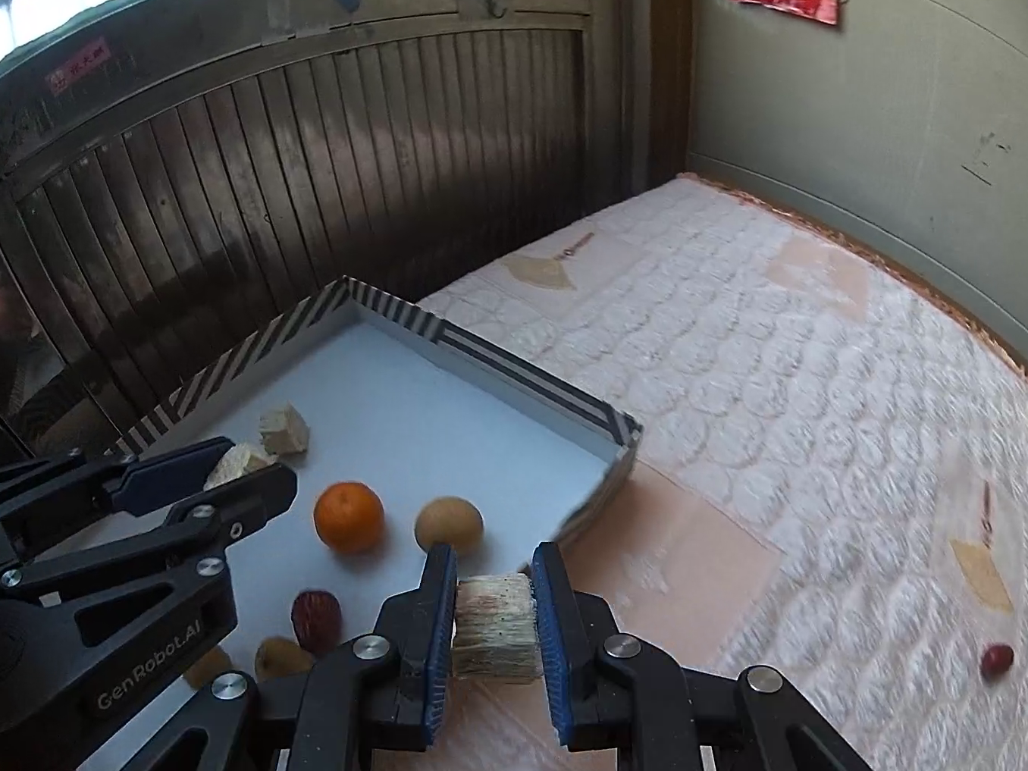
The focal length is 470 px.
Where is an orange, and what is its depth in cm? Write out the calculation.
Location: (349, 515)
Edges: (348, 482), (348, 553)
Size in the image = 553 − 482 = 71 px
True size ≈ 3.1 cm
Depth = focal length × true size / size in the image = 470 × 3.1 / 71 = 20.5 cm
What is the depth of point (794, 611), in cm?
16.5
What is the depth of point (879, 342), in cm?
27.4
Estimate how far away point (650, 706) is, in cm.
6.1
